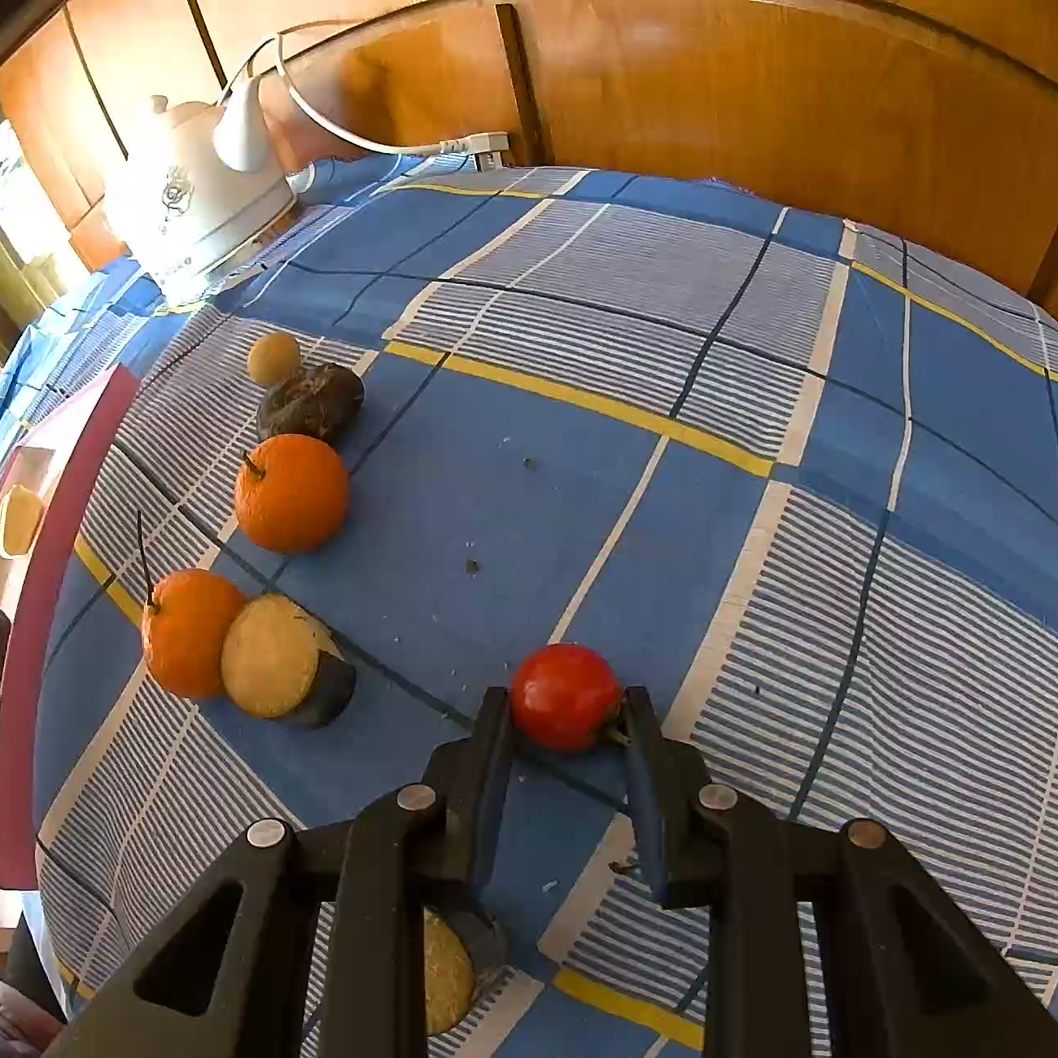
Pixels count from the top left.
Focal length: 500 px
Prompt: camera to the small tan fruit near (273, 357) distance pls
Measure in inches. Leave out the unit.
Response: 7.1

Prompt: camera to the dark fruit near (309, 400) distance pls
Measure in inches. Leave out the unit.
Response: 6.0

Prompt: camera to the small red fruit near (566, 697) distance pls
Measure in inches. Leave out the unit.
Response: 4.2

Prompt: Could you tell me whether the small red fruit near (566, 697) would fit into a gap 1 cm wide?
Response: No

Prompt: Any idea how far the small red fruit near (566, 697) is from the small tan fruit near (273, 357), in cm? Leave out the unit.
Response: 19.2

